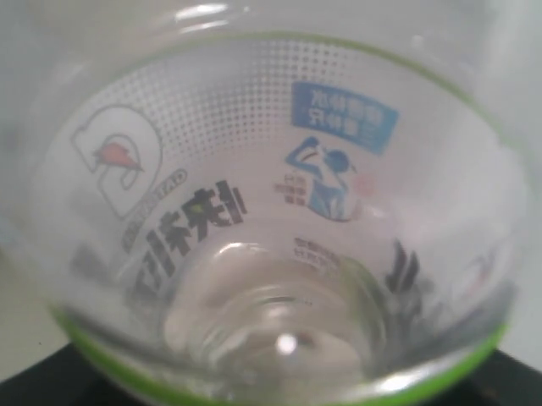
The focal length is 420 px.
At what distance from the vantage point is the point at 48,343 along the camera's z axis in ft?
0.52

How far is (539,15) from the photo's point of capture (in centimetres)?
25.9

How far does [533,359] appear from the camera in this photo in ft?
0.79

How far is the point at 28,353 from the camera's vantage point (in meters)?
0.15

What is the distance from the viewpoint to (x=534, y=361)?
24.0 cm

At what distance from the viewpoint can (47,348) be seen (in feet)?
0.51
